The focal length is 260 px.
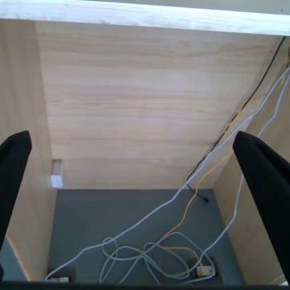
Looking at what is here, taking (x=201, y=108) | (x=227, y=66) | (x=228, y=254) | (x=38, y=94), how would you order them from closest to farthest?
(x=38, y=94) < (x=227, y=66) < (x=201, y=108) < (x=228, y=254)

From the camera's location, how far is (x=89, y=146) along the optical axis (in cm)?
99.0

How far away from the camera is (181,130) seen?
3.319ft

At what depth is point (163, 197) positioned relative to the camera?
3.948ft

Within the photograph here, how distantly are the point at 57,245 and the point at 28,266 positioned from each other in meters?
0.35

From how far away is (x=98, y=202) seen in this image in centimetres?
113.6

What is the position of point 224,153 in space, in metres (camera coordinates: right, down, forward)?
(0.308, 0.035, 1.122)

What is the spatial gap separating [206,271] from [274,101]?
644 mm

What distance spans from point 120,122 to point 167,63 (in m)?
0.25

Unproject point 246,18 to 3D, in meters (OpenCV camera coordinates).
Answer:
(0.083, -0.105, 0.244)

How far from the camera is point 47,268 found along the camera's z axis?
0.94 m

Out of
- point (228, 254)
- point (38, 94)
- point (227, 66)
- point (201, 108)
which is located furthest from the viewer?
point (228, 254)

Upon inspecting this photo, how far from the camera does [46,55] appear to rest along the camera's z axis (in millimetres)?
725

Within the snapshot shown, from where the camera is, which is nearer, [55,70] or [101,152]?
[55,70]

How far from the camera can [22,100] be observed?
559mm

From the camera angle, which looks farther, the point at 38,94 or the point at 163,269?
the point at 163,269

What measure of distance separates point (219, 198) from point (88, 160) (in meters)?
0.59

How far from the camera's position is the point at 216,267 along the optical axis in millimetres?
1066

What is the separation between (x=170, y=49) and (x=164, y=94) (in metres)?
0.15

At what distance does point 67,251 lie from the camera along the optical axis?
3.242 feet

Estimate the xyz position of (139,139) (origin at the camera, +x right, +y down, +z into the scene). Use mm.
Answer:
(-20, -17, 1011)

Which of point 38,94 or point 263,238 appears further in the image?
point 263,238

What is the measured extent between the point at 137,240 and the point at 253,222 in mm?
424
